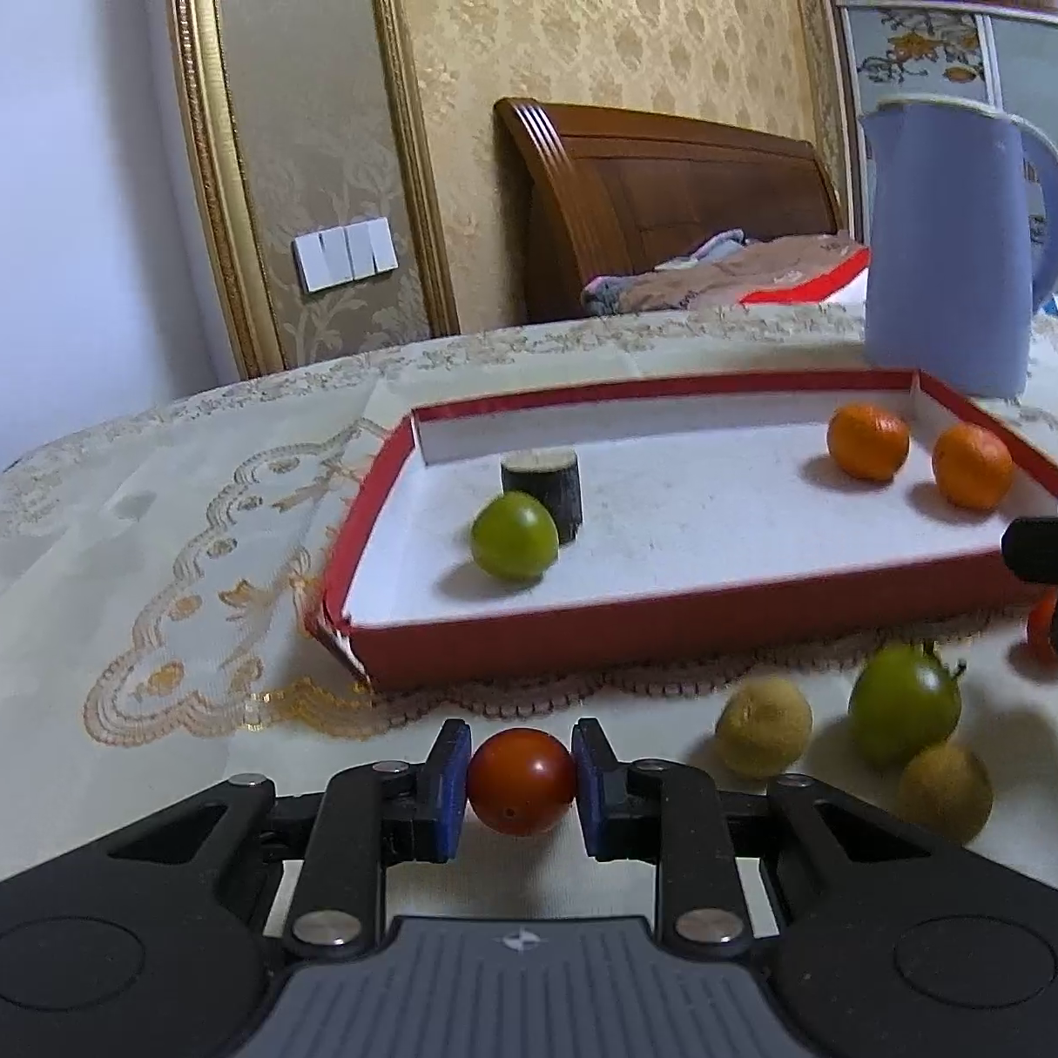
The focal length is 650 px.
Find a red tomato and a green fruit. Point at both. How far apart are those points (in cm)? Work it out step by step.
Red tomato: at (523, 768), depth: about 12.8 cm
Green fruit: at (514, 536), depth: about 24.5 cm
Difference across the image: about 5.4 cm
Depth difference = 24.5 - 12.8 = 11.7 cm
Straight-line distance = sqrt(difference across the image^2 + depth difference^2) = sqrt(5.4^2 + 11.7^2) = 12.9 cm
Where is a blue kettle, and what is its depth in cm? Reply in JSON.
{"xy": [959, 288], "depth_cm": 36.0}
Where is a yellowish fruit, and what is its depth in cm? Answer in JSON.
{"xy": [765, 721], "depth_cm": 16.3}
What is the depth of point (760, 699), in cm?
16.7
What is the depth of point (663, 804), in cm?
9.2
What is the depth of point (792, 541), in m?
0.260
